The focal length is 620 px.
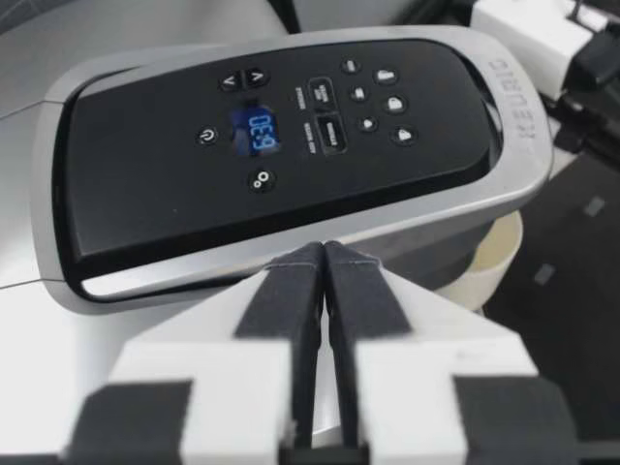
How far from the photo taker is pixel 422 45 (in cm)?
26.7

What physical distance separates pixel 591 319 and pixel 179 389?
1.565 feet

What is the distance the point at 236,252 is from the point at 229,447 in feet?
0.578

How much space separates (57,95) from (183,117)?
0.065m

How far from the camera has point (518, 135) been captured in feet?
0.826

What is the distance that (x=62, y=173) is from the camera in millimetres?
252

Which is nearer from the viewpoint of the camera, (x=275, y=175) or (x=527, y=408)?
(x=527, y=408)

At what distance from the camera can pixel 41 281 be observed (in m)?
0.233

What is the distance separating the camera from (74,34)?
1.024 ft

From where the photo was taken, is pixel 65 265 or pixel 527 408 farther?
pixel 65 265

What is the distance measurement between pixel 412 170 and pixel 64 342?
0.143 metres

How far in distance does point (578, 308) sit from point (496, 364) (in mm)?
460

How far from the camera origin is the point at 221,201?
0.772ft

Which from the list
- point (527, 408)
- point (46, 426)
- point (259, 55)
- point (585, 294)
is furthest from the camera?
point (585, 294)

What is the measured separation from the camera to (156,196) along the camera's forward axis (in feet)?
0.788

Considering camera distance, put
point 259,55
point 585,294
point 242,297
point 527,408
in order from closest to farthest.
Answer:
1. point 527,408
2. point 242,297
3. point 259,55
4. point 585,294

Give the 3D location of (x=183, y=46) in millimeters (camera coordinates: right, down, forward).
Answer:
(-65, -82, 277)

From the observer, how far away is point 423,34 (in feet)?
0.892

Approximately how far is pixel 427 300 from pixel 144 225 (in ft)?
0.565

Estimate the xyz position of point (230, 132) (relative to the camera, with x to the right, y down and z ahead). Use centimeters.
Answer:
(-4.0, -3.9, 24.7)

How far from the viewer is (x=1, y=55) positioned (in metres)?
0.312

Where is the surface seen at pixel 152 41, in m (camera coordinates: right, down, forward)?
(-0.085, -0.091, 0.298)

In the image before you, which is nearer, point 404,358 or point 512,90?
point 404,358
